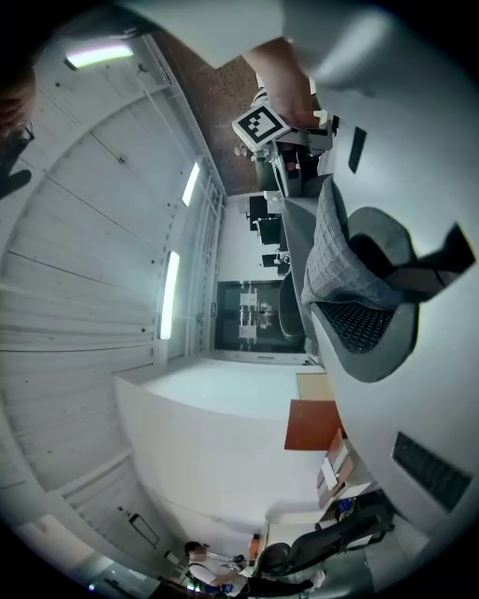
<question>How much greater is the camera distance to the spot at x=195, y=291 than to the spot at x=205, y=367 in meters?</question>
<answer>0.86 m.</answer>
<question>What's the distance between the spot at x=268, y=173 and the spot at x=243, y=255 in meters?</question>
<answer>2.90 m.</answer>
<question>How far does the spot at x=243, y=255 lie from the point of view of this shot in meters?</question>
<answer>3.93 m.</answer>
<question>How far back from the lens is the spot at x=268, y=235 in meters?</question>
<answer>1.98 m.</answer>
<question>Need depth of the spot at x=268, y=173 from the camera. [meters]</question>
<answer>1.04 m.</answer>
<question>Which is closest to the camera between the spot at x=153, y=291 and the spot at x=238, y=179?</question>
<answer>The spot at x=153, y=291.</answer>
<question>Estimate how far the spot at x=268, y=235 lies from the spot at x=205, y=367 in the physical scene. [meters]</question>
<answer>2.24 m.</answer>
